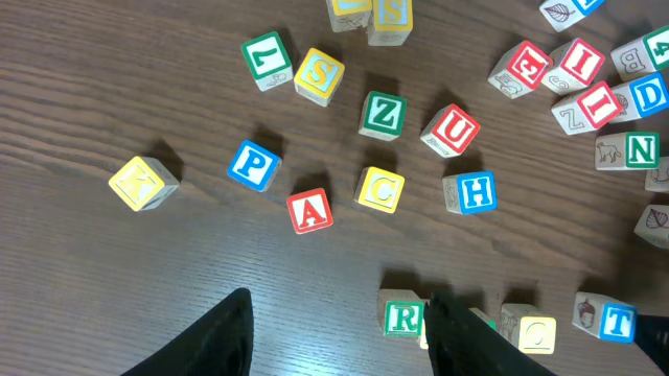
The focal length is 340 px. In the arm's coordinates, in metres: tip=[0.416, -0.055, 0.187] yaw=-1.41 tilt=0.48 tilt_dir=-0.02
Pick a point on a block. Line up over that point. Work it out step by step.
Block: pixel (263, 50)
Where the gripper would land: (314, 231)
Gap right in the image ≈ -0.040 m
Gap up in the image ≈ 0.138 m
Image right, in the arm's axes = (cos(yaw), sin(yaw)) = (cos(-1.41), sin(-1.41)) = (0.160, -0.987)
Image up, in the arm's axes = (-sin(yaw), cos(yaw)) = (0.987, 0.160)
Move = gap right × image right + gap up × image up = -0.040 × (0.160, -0.987) + 0.138 × (0.987, 0.160) = (0.130, 0.062) m
New position = tip + move = (0.416, -0.055) + (0.130, 0.062) = (0.546, 0.007) m
Length of the move = √(0.130² + 0.062²) = 0.144 m
Lined up before moving (within 0.02 m)? 0.144 ≥ 0.02, so no
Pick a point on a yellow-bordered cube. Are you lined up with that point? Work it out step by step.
Yellow-bordered cube: pixel (142, 183)
Where the gripper would land: (314, 231)
Gap right in the image ≈ -0.127 m
Gap up in the image ≈ 0.038 m
Image right, in the arm's axes = (cos(yaw), sin(yaw)) = (cos(-1.41), sin(-1.41)) = (0.160, -0.987)
Image up, in the arm's axes = (-sin(yaw), cos(yaw)) = (0.987, 0.160)
Move = gap right × image right + gap up × image up = -0.127 × (0.160, -0.987) + 0.038 × (0.987, 0.160) = (0.017, 0.131) m
New position = tip + move = (0.416, -0.055) + (0.017, 0.131) = (0.433, 0.076) m
Length of the move = √(0.017² + 0.131²) = 0.132 m
Lined up (within 0.02 m)? 0.132 ≥ 0.02, so no
